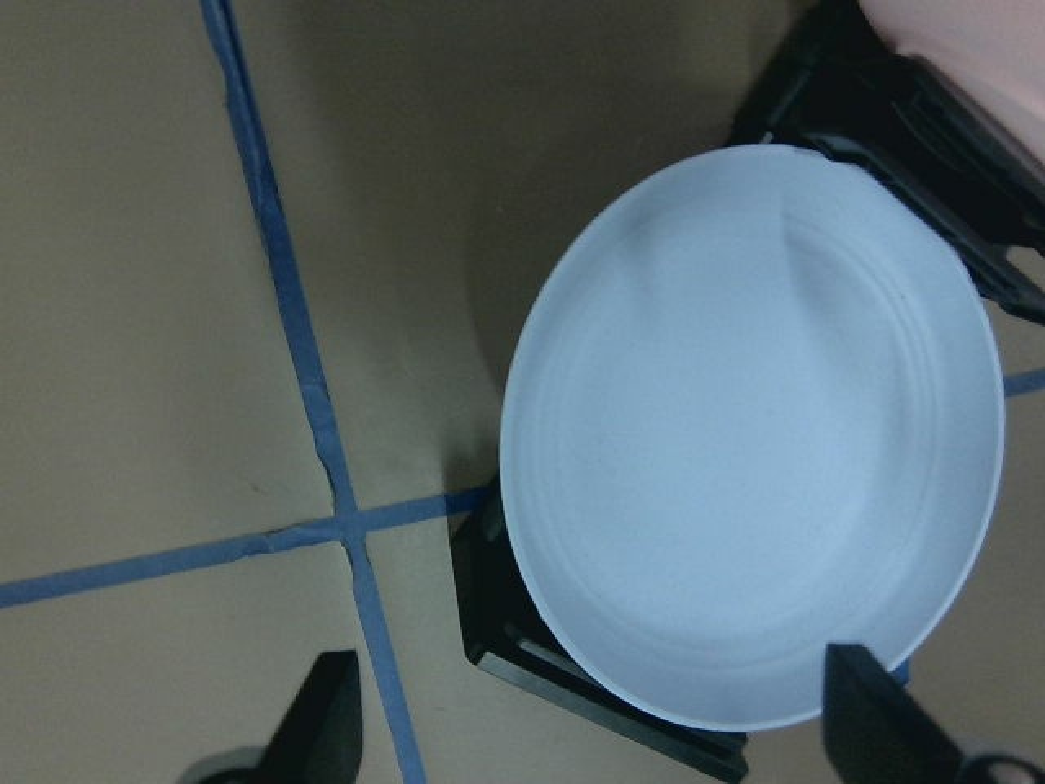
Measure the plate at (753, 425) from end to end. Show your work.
Actual size ~ 18.9 cm
Edge pixels: (567, 647), (931, 233)
Size in pixels = sqrt((931 - 567)**2 + (647 - 233)**2) = 551 px
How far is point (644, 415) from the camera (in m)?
0.275
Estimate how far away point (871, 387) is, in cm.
29.5
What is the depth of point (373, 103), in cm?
25.8
